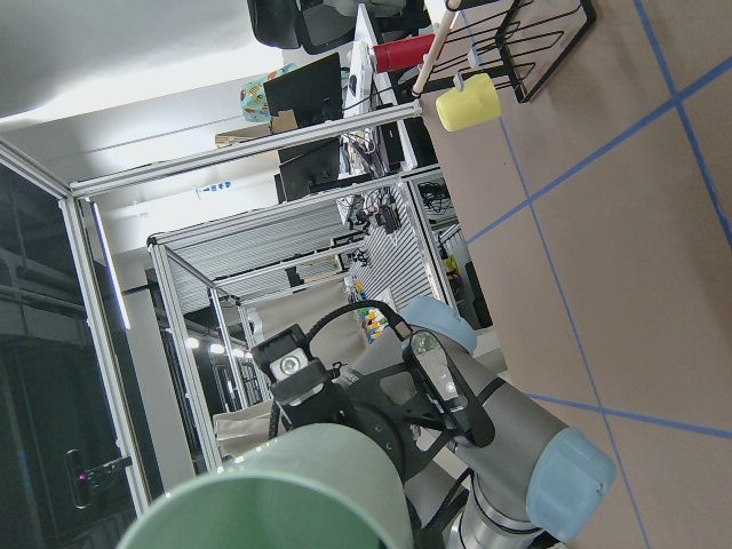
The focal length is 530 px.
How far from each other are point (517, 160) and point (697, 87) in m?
0.435

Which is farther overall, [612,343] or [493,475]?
[612,343]

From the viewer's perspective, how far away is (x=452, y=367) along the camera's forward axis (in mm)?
356

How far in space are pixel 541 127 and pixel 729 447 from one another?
1.759ft

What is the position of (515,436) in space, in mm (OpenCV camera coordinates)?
(117, 129, 415)

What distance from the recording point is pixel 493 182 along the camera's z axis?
43.89 inches

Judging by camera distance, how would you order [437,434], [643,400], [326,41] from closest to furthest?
[437,434] → [643,400] → [326,41]

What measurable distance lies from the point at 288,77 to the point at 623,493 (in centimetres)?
178.9

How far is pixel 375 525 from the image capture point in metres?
0.164

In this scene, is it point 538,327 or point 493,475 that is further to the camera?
point 538,327

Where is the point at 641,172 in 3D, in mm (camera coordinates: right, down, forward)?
(354, -130, 679)

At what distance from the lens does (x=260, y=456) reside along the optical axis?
156mm

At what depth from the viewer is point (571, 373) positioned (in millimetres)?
1026

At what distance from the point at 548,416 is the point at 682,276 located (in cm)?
36.0

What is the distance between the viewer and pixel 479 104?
2.668 ft

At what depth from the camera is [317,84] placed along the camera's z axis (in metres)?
2.167

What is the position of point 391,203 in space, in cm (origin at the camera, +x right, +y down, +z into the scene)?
(10.7, -29.2, 221.1)

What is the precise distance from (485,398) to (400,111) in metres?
1.115

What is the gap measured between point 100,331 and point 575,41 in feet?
3.756

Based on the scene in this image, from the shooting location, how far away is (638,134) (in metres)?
0.661

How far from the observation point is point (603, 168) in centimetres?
75.1

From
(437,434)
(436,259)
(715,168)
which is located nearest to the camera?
(437,434)

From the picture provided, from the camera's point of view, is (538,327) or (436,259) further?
(436,259)
